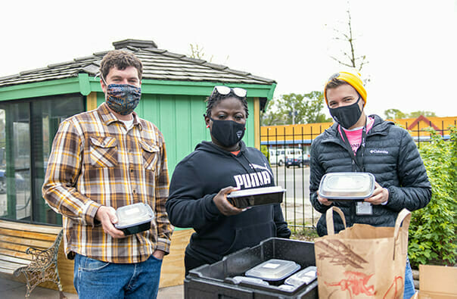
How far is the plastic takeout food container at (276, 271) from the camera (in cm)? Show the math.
Edge pixels: (245, 275), (300, 266)
Real size ≈ 26.9 cm
Size in pixels = √((300 - 245)² + (275 - 266)²) = 56 px
Focal length ≈ 350 px
Depth = focal length · real size / size in pixels = 350 · 26.9 / 56 = 168.1 cm
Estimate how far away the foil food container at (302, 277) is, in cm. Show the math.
Edge pixels: (284, 283), (316, 268)
Real size ≈ 15.8 cm
Size in pixels = √((316 - 284)² + (283 - 268)²) = 35 px
Depth = focal length · real size / size in pixels = 350 · 15.8 / 35 = 158.0 cm
